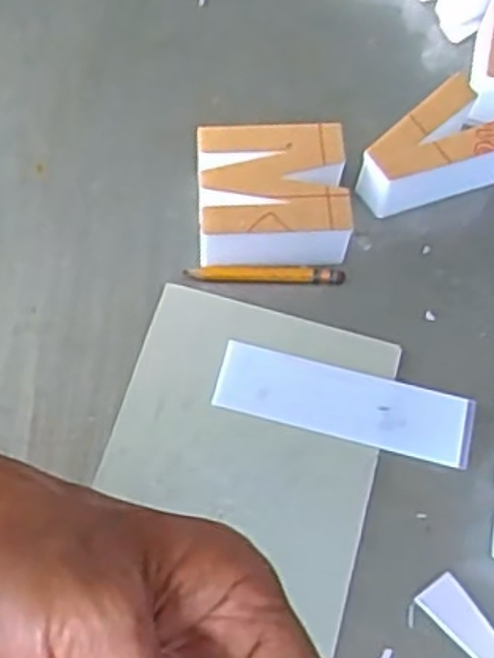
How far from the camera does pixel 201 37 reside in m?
0.593

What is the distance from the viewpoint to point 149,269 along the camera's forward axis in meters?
0.518

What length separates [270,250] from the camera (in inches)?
19.74

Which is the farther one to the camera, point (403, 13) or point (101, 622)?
point (403, 13)

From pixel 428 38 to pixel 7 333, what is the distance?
34.1 cm

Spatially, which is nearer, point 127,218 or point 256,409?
point 256,409

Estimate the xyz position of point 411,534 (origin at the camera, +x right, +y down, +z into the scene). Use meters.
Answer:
(0.083, 0.103, 0.460)

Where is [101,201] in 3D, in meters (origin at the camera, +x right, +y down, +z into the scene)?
(-0.088, -0.077, 0.537)

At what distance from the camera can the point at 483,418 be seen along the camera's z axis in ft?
1.601

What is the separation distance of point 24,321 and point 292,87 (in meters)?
0.231

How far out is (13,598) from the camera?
0.221 meters

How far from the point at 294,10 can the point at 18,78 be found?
192 millimetres

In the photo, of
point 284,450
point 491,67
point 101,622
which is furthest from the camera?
point 491,67

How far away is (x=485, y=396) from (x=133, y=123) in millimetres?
271

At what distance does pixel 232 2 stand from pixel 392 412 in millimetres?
307

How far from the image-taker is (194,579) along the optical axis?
0.241m

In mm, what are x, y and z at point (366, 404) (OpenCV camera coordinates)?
(64, 40, 486)

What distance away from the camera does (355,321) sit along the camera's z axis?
0.507 m

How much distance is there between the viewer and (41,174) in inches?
21.42

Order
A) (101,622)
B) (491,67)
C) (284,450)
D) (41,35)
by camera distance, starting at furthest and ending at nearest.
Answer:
1. (41,35)
2. (491,67)
3. (284,450)
4. (101,622)

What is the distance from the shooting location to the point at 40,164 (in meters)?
0.546

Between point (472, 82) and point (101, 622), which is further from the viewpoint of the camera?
point (472, 82)

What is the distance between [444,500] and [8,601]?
0.296 m
